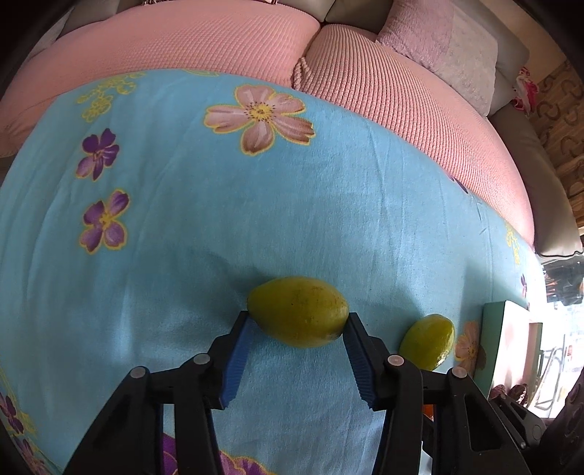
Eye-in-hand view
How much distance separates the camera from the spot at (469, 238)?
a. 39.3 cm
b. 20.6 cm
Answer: b. 20.6 cm
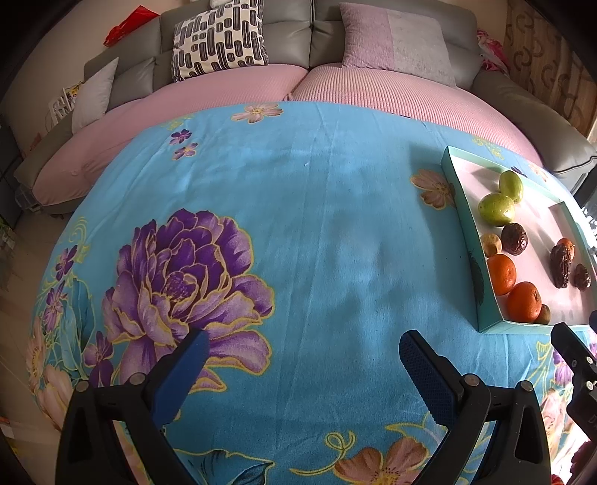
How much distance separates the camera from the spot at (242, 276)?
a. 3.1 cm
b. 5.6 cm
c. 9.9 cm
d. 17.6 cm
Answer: d. 17.6 cm
